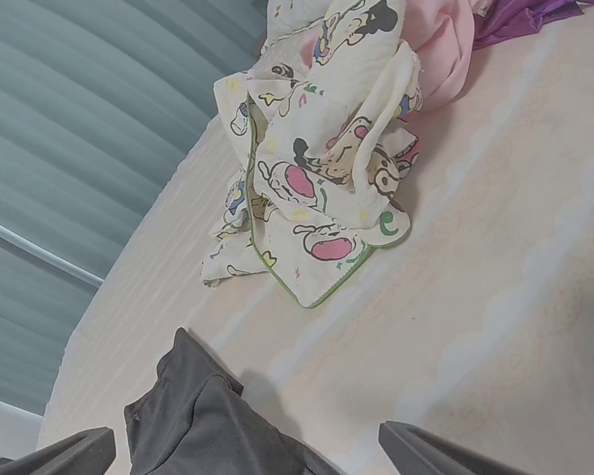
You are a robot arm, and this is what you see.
**Question:** How far back from the lens is the surface at (x=92, y=109)?
1: 1689 mm
2: 709 mm
3: 1094 mm
4: 2607 mm
**Answer:** 3

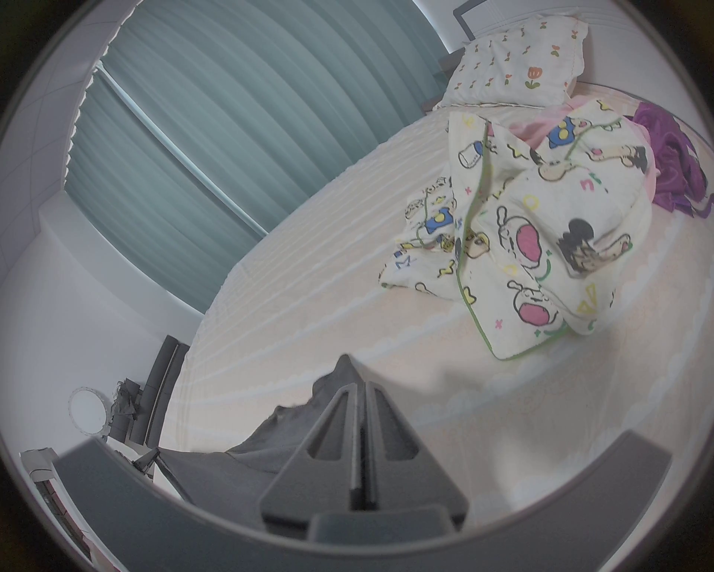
**Question:** How far back from the lens is the surface at (x=230, y=282)?
1: 2405 mm
2: 1005 mm
3: 3720 mm
4: 1554 mm
**Answer:** 2

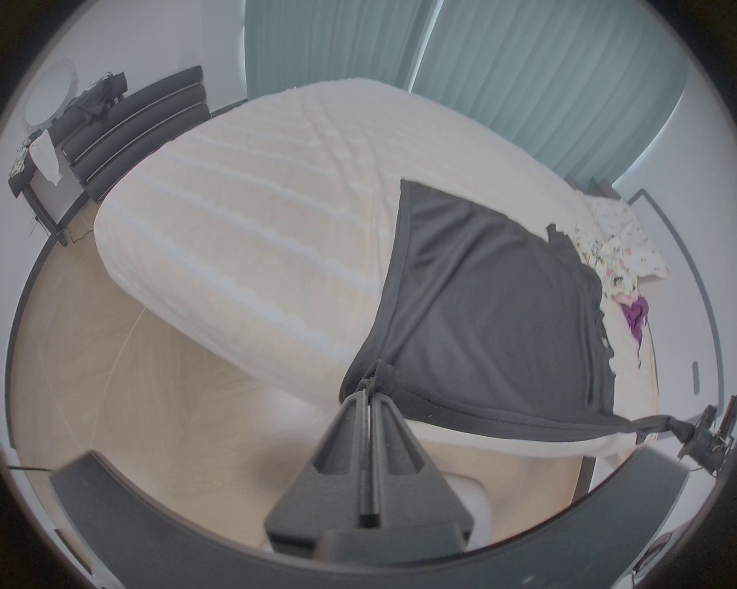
**Question:** How far back from the lens is the surface at (x=215, y=297)?
1: 96 mm
2: 180 mm
**Answer:** 2

